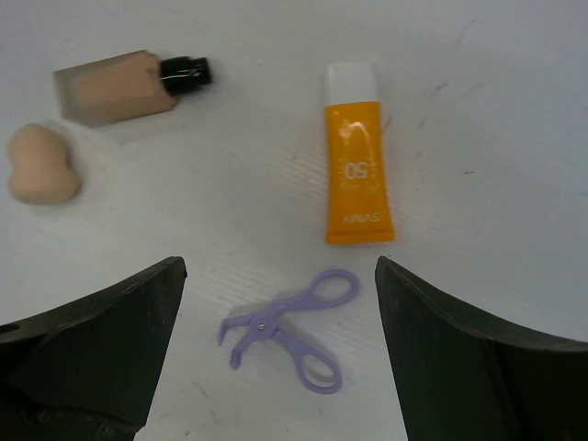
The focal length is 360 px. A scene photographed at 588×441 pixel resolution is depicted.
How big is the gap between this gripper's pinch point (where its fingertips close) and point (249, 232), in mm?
110

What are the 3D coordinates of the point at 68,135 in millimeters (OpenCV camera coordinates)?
(-166, -66, 262)

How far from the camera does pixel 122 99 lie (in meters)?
0.227

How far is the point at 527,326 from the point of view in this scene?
0.244 metres

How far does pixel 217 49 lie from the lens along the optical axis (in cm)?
24.9

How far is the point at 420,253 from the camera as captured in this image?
24.7 centimetres

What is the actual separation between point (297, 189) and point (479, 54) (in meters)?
0.150

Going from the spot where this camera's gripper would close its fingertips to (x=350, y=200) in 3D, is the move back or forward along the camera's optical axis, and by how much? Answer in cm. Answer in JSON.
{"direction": "forward", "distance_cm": 8.4}

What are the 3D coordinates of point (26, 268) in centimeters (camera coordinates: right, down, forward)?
(-20.4, 3.3, 27.1)

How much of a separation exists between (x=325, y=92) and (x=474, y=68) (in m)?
0.100

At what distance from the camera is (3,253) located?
271mm

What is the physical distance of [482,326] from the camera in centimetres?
8.0

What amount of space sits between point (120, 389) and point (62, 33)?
0.272m

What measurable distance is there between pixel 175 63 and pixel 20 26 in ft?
0.441

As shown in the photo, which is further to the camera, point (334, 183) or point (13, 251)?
point (13, 251)

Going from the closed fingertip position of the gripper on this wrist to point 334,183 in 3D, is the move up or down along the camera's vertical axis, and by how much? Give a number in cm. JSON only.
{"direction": "up", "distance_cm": 4.4}

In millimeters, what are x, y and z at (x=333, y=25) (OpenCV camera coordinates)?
(27, -136, 242)

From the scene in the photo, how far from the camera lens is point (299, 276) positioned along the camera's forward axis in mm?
254

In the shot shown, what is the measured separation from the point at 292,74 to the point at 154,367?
0.663 feet

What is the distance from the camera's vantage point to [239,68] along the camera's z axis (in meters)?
0.249

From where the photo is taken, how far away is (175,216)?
0.259m

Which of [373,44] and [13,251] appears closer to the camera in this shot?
[373,44]

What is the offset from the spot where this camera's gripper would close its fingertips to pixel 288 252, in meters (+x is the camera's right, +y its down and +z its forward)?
(0.002, 0.002, 0.104)

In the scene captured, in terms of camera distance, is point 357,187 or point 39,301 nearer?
point 357,187
